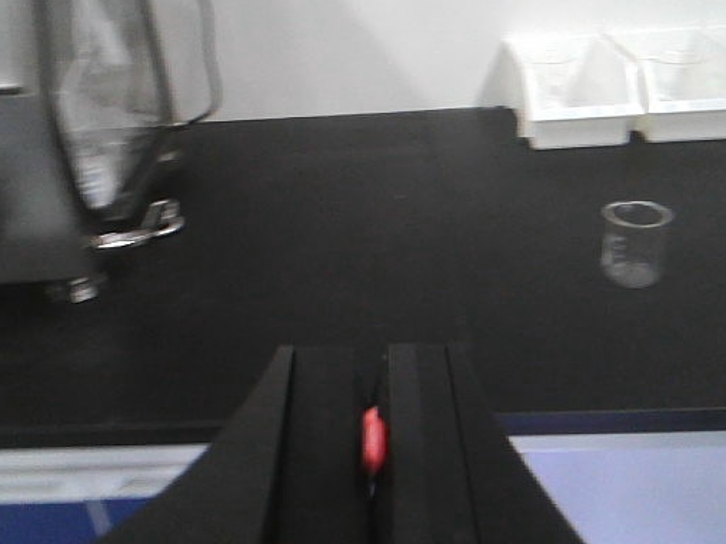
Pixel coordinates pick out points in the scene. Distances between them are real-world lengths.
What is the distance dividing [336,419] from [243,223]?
2.556ft

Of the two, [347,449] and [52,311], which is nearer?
[347,449]

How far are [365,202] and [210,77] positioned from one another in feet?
1.417

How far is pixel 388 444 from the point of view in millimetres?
97

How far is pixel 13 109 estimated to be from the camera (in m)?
0.618

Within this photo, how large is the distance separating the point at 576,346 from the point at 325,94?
2.312 ft

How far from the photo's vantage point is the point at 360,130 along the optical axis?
1128 millimetres

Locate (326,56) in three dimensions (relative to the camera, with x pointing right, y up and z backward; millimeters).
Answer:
(-60, 356, -1139)

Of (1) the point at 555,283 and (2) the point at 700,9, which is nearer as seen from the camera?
(1) the point at 555,283

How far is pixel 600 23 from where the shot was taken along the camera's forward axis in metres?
1.106

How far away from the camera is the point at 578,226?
808mm

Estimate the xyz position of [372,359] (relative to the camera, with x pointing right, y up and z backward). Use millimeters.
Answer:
(8, -76, -627)

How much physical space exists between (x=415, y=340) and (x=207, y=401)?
7.41 inches

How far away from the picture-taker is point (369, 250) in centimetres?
79.3

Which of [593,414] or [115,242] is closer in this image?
[593,414]

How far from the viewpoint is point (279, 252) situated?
0.802m

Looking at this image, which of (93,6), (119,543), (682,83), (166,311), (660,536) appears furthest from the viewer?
(682,83)

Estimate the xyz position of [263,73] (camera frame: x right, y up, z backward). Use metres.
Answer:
(-0.166, 0.331, -1.156)

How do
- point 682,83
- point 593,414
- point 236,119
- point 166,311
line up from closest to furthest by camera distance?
1. point 593,414
2. point 166,311
3. point 682,83
4. point 236,119

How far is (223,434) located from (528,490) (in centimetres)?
4.1

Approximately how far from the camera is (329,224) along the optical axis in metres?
0.852

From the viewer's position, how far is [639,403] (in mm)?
565

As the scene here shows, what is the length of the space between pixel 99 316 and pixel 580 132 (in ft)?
2.213
